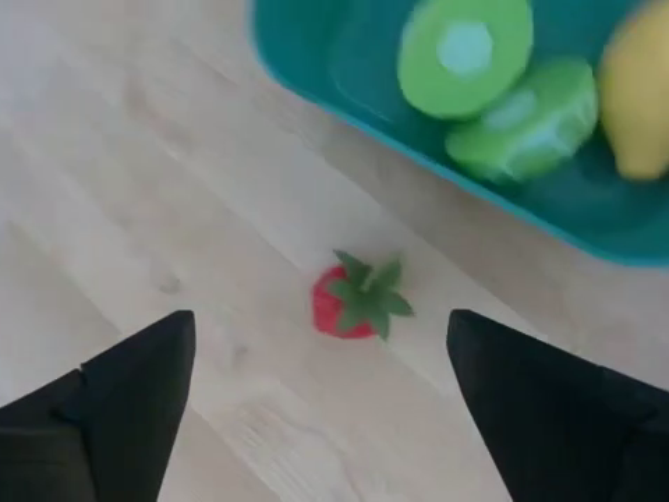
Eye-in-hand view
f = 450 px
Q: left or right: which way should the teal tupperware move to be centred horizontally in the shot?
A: Left.
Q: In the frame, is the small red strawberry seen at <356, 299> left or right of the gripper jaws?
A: Right.
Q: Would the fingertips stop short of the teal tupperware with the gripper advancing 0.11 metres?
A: No.
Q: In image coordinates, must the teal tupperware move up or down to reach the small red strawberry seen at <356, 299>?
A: Down.
